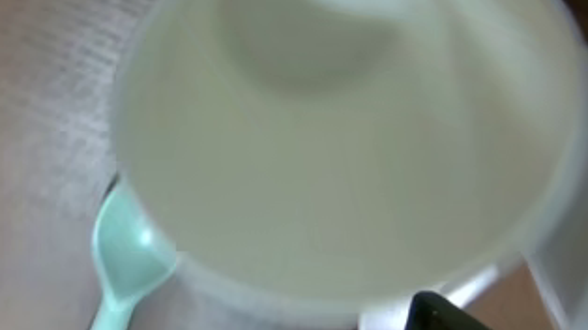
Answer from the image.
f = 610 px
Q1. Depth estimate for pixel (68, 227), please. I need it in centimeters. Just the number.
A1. 21.0

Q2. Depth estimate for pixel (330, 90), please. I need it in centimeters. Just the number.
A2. 18.4

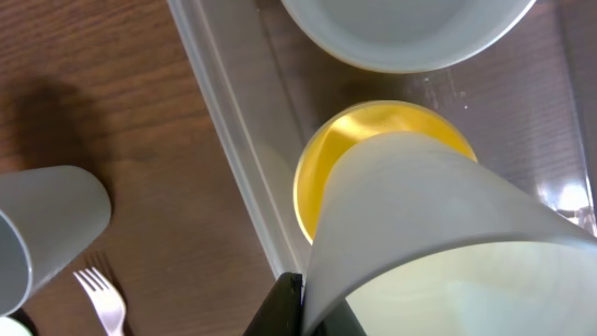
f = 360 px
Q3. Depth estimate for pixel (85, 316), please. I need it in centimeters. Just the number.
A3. 28.8

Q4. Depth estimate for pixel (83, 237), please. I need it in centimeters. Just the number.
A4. 22.7

